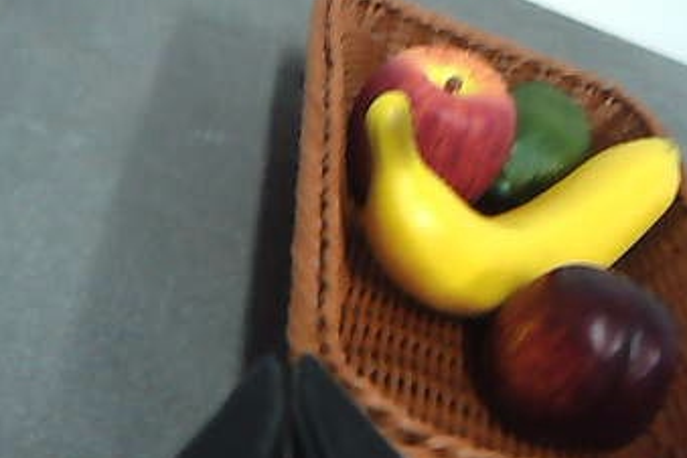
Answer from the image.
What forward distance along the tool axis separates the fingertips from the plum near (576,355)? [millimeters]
154 mm
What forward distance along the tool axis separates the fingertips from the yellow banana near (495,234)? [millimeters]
208 mm
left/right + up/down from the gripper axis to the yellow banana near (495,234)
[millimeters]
76 mm to the right; 75 mm down
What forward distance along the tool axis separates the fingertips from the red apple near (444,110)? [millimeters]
249 mm
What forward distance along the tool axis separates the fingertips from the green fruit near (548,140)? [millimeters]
289 mm
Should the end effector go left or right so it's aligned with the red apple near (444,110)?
Right
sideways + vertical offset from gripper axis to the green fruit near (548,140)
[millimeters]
116 mm to the right; 65 mm down
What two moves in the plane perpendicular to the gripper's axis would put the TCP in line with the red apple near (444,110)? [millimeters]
62 mm to the right; 39 mm down
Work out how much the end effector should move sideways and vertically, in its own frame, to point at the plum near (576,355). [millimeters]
93 mm to the right; 93 mm down
